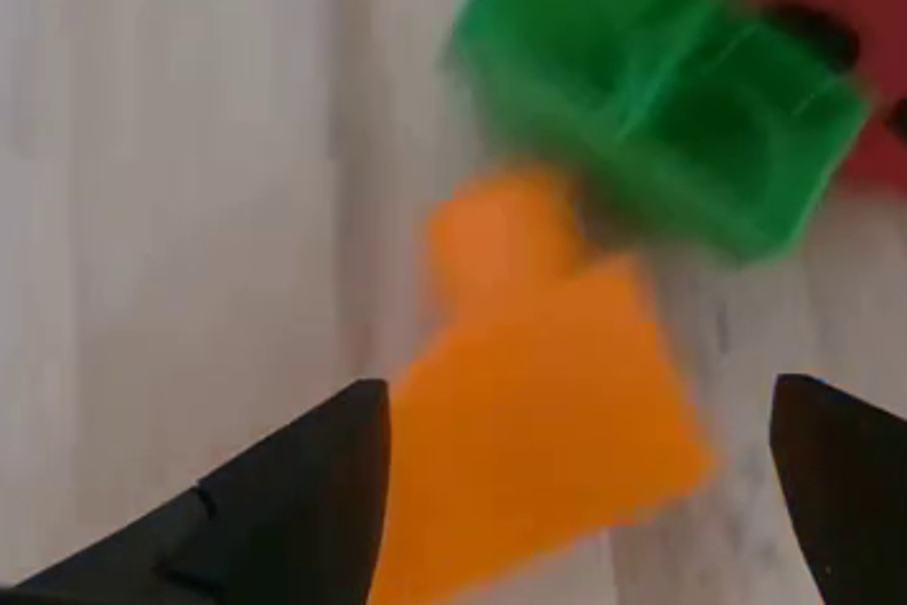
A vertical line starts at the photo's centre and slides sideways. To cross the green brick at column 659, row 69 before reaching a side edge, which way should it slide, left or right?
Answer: Right
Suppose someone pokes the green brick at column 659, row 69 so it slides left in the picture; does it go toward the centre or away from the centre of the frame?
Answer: Toward the centre
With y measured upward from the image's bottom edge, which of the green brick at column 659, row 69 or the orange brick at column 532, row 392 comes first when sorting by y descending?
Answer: The green brick
